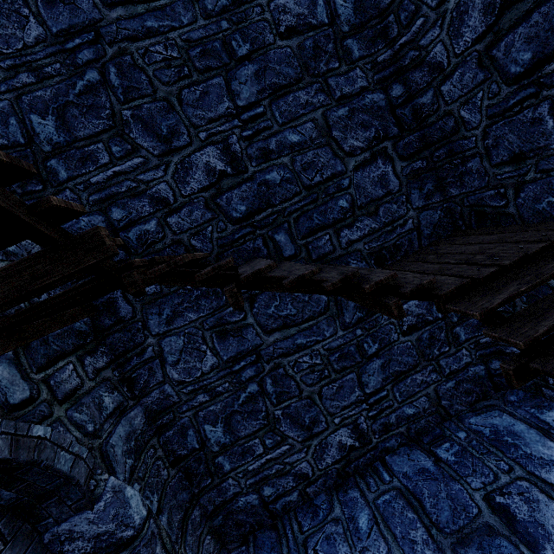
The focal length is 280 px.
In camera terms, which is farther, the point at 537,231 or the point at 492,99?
the point at 492,99

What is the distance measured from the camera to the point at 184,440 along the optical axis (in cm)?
440

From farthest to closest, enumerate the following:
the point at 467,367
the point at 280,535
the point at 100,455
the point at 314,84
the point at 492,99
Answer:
the point at 467,367 > the point at 280,535 > the point at 314,84 > the point at 492,99 > the point at 100,455

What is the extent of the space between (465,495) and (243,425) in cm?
334

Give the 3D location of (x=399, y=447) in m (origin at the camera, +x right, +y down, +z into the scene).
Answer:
(2.23, 3.11, 5.04)

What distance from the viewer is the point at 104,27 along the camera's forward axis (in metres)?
3.76

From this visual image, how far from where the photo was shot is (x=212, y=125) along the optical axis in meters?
4.07

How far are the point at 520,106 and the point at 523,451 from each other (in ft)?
15.5

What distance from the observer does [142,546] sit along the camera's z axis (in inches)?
112

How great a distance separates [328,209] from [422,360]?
10.4 feet

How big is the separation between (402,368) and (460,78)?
4414 millimetres

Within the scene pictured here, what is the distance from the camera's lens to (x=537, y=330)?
2.14 metres

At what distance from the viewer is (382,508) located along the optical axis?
424 cm

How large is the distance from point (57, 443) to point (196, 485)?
2662mm

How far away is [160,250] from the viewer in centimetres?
412

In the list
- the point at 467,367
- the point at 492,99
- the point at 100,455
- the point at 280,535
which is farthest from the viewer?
the point at 467,367

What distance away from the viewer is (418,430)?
5062 mm

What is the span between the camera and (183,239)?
4.15m

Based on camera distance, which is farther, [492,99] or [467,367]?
[467,367]

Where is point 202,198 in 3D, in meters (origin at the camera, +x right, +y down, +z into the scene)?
(-1.11, -1.17, 4.14)

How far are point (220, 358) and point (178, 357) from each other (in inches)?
25.0

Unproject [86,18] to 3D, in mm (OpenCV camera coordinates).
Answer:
(-2549, -3467, 3717)

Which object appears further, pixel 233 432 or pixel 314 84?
pixel 233 432
